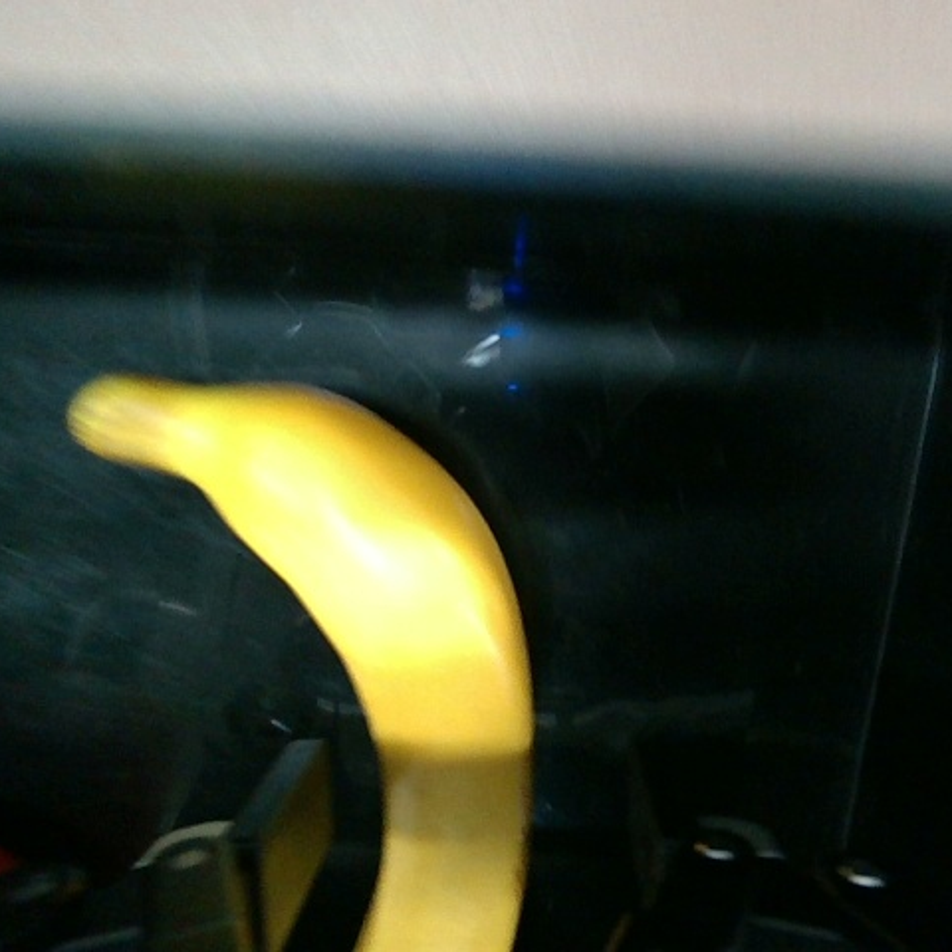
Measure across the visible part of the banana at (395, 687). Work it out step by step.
True span ~ 13.0 cm
Edge pixels: (227, 386), (519, 909)
Span in the image = sqrt((519 - 227)**2 + (909 - 386)**2) = 599 px
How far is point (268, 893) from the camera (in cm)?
11.8
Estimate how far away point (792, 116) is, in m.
0.155
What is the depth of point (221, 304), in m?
0.166
